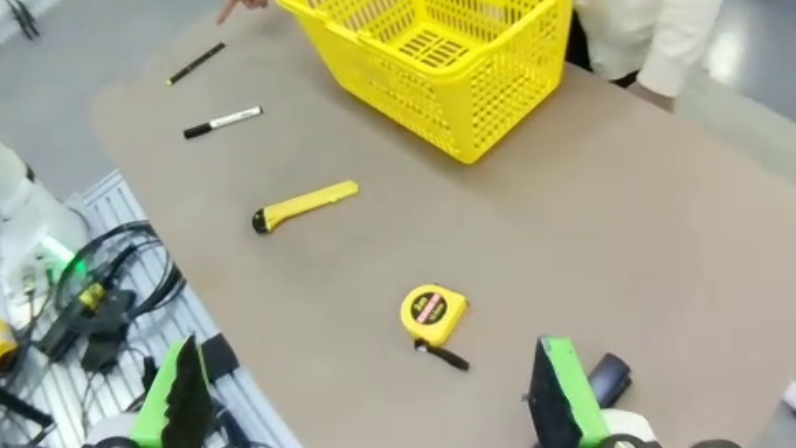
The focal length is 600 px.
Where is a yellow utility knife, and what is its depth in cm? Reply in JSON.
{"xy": [268, 217], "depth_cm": 76.5}
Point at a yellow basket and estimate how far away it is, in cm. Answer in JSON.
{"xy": [436, 19], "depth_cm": 93.5}
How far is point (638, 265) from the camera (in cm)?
58.8
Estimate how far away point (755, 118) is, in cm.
170.7
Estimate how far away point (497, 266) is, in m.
0.640
